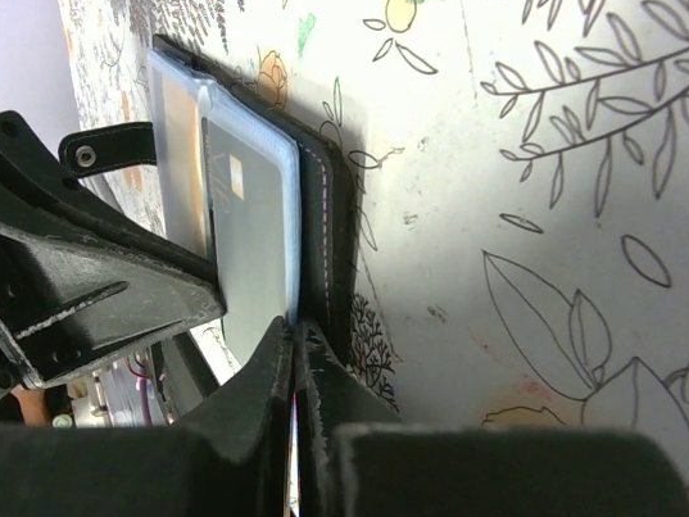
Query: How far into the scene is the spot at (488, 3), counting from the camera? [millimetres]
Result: Estimated at 80 mm.
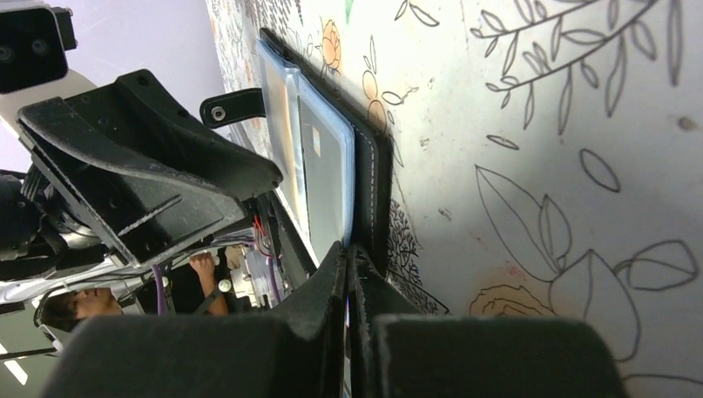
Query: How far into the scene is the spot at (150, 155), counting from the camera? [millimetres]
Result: Estimated at 232 mm.
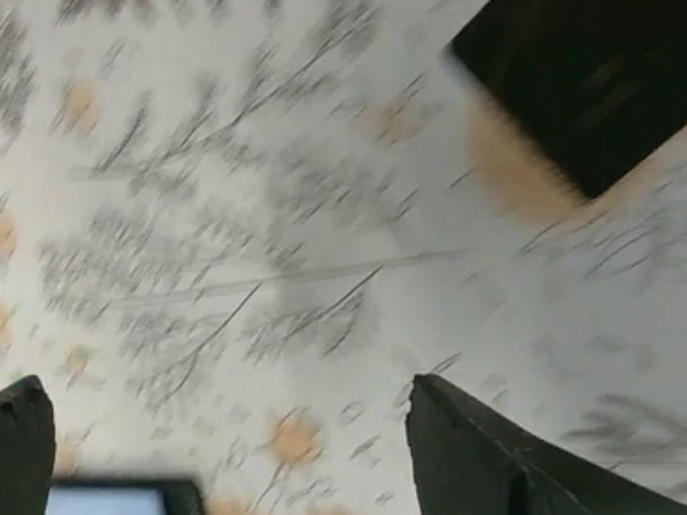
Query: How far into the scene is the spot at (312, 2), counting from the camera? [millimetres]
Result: Estimated at 224 mm.
